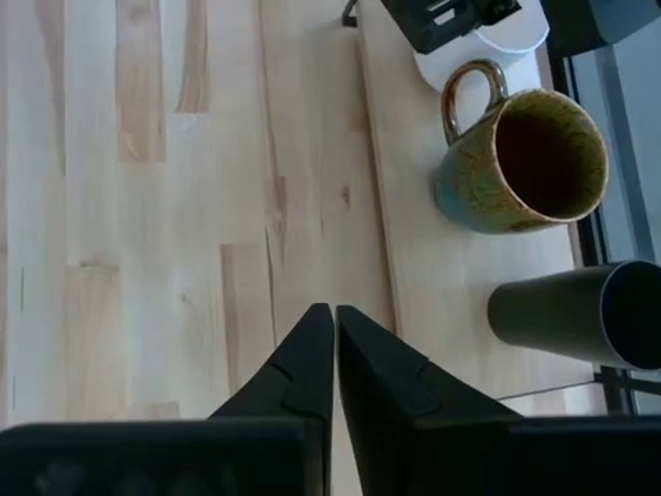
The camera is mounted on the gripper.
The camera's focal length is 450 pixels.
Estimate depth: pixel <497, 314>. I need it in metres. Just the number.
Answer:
0.419
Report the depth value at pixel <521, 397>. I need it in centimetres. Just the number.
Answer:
43.7
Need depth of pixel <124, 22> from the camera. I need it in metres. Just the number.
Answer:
0.415
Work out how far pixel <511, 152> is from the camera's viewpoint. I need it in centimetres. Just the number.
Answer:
39.5
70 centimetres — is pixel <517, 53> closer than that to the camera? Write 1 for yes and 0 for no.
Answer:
1
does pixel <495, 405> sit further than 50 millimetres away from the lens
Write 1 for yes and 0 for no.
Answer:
1
